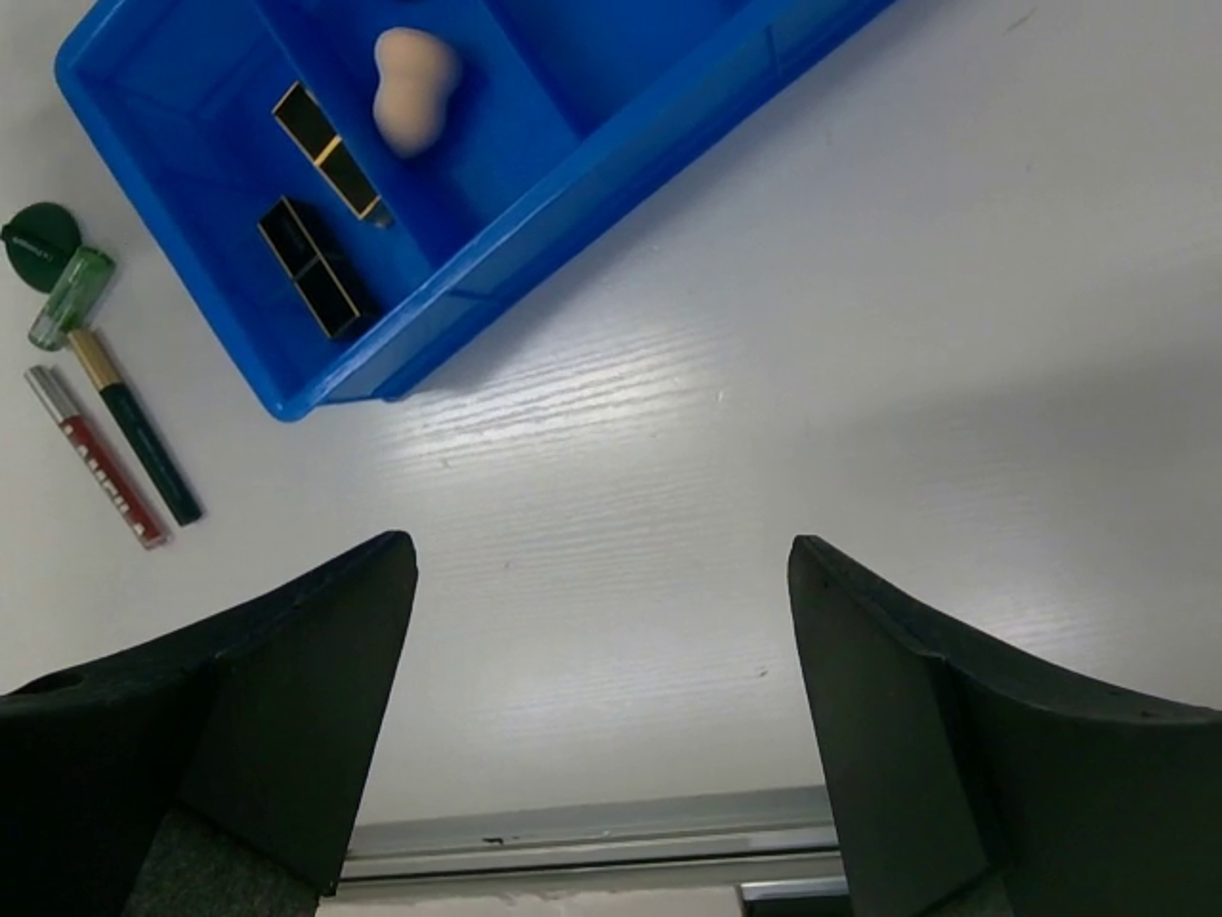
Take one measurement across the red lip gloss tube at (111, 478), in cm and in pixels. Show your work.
Real span: about 13.3 cm
Opposite edges: (34, 368), (158, 545)
Span in the image = sqrt((158 - 34)^2 + (545 - 368)^2) = 216 px
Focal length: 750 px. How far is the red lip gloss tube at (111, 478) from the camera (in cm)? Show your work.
Distance = focal length * real span / span in the image = 750 * 13.3 / 216 = 46.2 cm
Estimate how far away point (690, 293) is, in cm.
35.3
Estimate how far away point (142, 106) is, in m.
0.35
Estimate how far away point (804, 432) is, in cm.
34.8
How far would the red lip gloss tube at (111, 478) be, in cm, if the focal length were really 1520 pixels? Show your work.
Distance = focal length * real span / span in the image = 1520 * 13.3 / 216 = 93.6 cm
